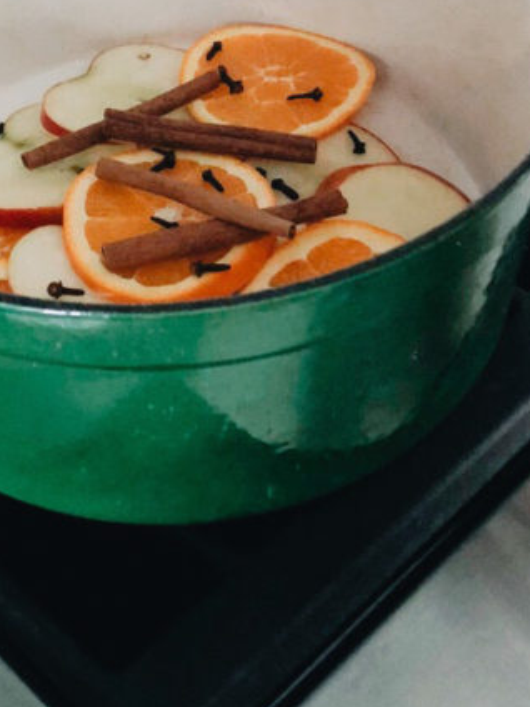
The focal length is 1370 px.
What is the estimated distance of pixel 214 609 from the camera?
0.50 meters

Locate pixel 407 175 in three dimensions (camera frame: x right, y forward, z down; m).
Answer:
(0.06, 0.63, -0.08)

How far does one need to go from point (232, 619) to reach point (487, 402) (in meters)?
0.14

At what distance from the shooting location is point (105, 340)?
41 centimetres

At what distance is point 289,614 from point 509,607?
0.08 meters

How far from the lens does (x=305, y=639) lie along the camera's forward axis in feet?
1.64

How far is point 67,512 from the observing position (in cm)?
51

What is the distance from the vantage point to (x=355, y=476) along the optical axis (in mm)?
521

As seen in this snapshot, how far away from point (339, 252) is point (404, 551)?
13 cm

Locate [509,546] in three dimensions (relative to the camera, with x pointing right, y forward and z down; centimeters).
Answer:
(9, 53, 7)

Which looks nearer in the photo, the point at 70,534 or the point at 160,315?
the point at 160,315

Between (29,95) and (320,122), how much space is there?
168 mm

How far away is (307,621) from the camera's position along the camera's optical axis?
0.50 metres

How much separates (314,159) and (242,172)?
4 cm

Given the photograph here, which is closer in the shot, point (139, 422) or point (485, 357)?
point (139, 422)

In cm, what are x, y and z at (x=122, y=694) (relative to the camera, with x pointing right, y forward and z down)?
(-5, 47, 11)

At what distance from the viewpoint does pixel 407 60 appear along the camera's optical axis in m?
0.69

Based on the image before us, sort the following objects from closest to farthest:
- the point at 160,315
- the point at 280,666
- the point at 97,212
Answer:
the point at 160,315 < the point at 280,666 < the point at 97,212

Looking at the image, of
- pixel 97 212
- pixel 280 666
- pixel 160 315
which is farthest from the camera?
pixel 97 212

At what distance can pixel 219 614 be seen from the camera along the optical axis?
50 centimetres

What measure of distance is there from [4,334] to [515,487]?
23 centimetres

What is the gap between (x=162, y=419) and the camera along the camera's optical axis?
451 millimetres

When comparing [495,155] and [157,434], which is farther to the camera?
[495,155]
